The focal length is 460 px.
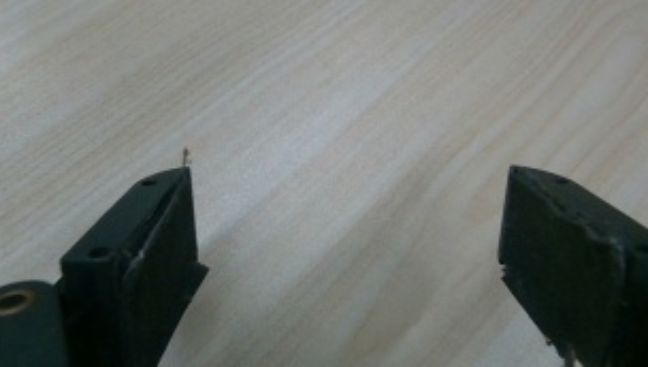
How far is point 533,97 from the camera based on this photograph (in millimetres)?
149

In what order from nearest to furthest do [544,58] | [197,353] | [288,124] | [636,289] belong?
[636,289] < [197,353] < [288,124] < [544,58]

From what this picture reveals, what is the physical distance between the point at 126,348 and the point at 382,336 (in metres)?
0.067

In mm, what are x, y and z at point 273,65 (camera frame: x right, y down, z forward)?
(-15, -36, 141)

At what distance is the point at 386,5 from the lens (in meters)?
0.156

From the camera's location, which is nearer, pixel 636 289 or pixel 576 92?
pixel 636 289

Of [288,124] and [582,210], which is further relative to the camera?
[288,124]

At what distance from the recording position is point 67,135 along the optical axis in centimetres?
12.3

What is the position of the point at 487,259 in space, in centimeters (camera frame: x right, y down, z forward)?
(4.4, 2.0, 12.6)

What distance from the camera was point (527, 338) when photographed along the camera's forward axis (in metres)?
0.119

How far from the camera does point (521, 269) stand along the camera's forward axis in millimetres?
94

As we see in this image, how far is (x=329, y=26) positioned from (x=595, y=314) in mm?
112

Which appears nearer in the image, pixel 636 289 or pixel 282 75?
pixel 636 289

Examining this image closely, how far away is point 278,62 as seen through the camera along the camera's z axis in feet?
0.464

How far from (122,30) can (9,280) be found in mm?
77

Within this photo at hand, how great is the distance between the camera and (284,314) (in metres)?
0.114

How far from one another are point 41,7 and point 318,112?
0.092 meters

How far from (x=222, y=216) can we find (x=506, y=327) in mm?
78

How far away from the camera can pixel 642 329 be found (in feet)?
0.228

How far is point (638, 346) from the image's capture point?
0.231 ft

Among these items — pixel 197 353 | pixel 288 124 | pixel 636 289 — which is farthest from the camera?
pixel 288 124

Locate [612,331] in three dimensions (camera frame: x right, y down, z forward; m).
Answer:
(0.043, 0.022, 0.070)
